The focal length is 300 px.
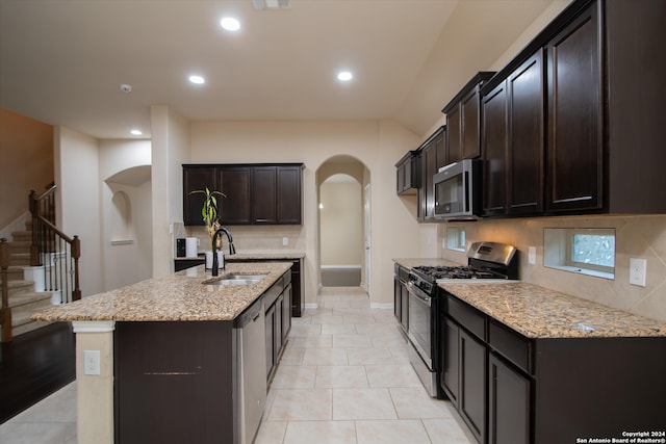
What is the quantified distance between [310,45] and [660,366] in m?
3.28

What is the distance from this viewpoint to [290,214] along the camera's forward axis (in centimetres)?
483

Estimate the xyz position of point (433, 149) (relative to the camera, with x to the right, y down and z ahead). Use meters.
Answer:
(1.14, -0.82, 3.43)

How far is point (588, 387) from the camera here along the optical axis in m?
1.26

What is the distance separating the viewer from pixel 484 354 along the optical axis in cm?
168

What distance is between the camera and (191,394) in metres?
1.51

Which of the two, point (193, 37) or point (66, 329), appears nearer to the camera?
point (193, 37)

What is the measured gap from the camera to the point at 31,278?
464cm

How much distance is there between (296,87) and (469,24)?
2114mm

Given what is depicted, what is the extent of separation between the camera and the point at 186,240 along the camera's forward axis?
4426mm

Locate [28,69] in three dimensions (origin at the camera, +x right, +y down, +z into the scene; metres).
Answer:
(-3.33, -1.67, 3.32)

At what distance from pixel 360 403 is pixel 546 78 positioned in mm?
2472

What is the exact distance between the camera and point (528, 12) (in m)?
2.13

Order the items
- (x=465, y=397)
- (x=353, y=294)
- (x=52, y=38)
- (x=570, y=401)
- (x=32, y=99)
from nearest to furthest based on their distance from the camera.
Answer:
(x=570, y=401), (x=465, y=397), (x=52, y=38), (x=32, y=99), (x=353, y=294)

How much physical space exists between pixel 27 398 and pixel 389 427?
291cm

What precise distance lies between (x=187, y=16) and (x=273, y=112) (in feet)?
7.21

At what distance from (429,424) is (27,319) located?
4.93 metres

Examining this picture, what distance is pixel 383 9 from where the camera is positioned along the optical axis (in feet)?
8.14

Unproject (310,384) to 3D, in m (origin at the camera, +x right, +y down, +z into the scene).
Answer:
(-0.20, 1.42, 2.66)

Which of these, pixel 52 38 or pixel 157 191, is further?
pixel 157 191

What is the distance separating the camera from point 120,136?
5.76 meters

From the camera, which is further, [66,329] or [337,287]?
[337,287]

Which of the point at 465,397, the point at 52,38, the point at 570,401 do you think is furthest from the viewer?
the point at 52,38
